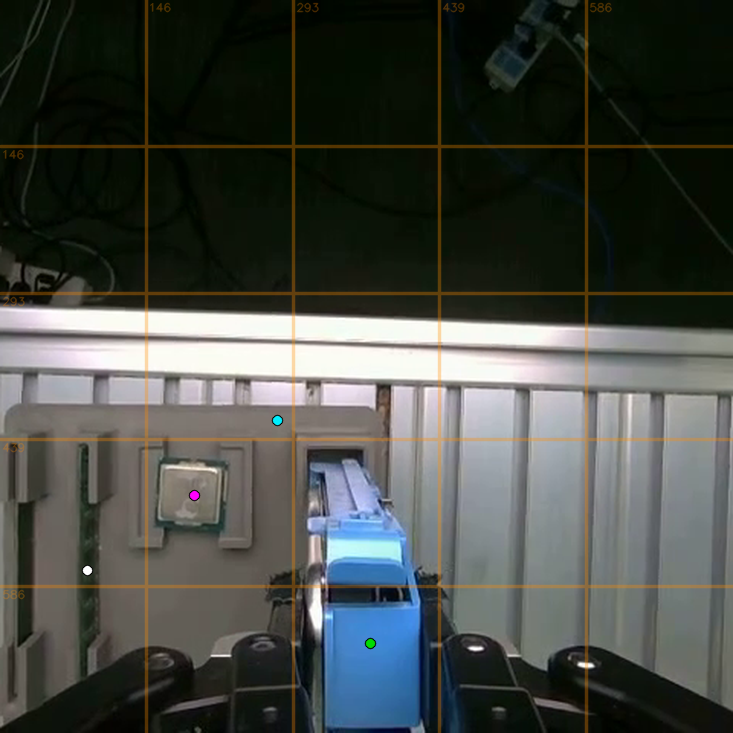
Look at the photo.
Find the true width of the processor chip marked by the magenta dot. About 35 mm
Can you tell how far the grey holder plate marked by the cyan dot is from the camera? About 331 mm
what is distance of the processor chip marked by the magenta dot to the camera About 317 mm
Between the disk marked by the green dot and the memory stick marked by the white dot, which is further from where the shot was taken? The memory stick
